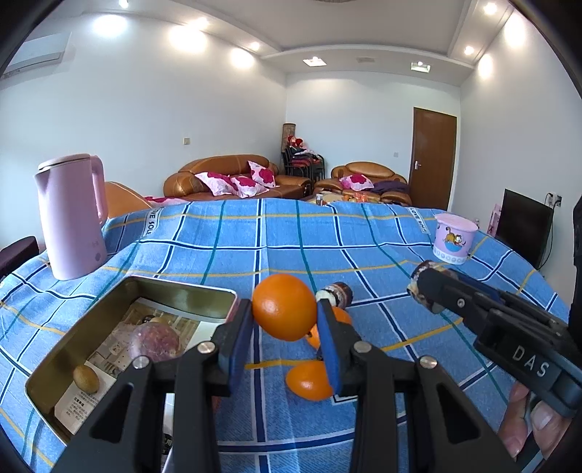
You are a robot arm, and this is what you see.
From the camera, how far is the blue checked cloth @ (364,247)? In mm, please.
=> around 410 millimetres
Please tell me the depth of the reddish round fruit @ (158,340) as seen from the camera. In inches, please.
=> around 6 inches
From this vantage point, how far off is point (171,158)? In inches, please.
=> around 88 inches
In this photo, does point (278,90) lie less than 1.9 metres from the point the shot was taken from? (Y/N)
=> N
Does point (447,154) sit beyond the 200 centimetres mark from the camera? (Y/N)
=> Y
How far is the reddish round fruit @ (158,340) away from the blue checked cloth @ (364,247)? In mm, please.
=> around 374 millimetres
